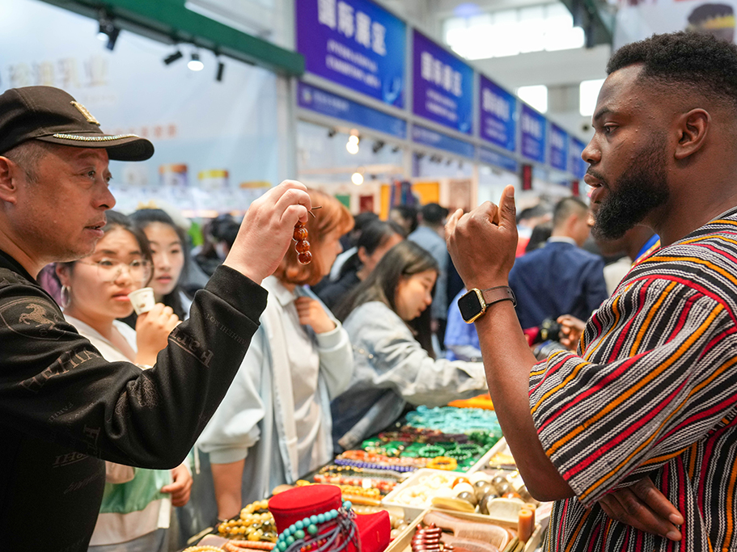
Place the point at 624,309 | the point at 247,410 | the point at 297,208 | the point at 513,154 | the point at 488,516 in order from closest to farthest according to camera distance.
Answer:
the point at 624,309 → the point at 297,208 → the point at 488,516 → the point at 247,410 → the point at 513,154

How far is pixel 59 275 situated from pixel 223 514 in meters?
1.04

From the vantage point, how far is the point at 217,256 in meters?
5.25

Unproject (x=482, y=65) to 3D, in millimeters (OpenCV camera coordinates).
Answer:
(3478, -6411, 19396)

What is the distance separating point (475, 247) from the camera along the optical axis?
1.17 meters

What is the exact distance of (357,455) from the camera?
2.65m

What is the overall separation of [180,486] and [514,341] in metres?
1.44

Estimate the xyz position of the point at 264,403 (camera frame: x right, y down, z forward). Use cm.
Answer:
(-39, 49, 245)

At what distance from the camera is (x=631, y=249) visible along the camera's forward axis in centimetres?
336

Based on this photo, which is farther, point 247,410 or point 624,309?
point 247,410

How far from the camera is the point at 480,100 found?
1041 centimetres

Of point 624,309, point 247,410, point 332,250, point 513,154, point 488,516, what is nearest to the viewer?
point 624,309

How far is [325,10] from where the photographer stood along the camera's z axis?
20.0 feet

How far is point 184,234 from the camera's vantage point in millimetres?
3497

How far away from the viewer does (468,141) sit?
989 cm

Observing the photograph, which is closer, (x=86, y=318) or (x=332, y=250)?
(x=86, y=318)

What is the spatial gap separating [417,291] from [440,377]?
53 cm

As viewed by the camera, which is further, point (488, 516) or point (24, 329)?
point (488, 516)

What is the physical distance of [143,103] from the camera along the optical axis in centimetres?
653

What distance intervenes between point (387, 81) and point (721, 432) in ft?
22.7

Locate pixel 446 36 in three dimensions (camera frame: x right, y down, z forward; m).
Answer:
(2.29, -6.99, 18.60)

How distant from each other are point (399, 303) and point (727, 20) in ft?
12.2

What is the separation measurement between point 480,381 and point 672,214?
181cm
